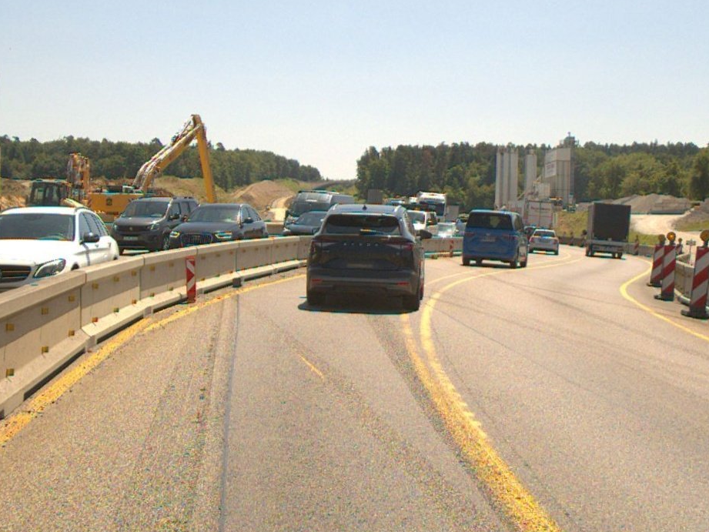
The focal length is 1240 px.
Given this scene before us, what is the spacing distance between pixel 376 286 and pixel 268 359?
247 inches

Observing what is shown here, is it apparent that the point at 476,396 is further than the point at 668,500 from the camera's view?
Yes

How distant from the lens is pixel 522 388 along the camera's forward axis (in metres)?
11.2

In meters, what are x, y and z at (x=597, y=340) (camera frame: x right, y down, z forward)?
(3.15, 0.92, 16.27)

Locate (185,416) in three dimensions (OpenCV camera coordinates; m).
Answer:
(-1.23, 1.04, 9.00)

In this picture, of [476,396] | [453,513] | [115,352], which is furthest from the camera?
[115,352]

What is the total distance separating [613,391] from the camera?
1133 cm

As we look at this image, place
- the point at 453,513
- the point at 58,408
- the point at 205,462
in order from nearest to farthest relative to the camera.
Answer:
the point at 453,513
the point at 205,462
the point at 58,408

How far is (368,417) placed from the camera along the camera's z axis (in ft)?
30.7

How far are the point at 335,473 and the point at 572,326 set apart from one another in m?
11.5

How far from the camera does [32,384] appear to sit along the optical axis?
984cm

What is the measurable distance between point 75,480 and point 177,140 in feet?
234

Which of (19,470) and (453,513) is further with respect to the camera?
(19,470)

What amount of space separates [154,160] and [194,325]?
59.5m

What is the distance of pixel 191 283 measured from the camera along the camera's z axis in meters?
19.9

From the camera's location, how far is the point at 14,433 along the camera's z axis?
328 inches

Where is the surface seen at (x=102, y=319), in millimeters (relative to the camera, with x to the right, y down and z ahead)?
(-2798, 573, 13767)

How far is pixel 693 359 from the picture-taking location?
14468 mm

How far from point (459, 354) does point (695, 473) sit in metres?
6.01

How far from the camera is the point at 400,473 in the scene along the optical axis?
722cm

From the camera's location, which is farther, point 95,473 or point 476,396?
point 476,396

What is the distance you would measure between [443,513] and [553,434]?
268 cm

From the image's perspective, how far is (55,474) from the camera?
23.2 feet
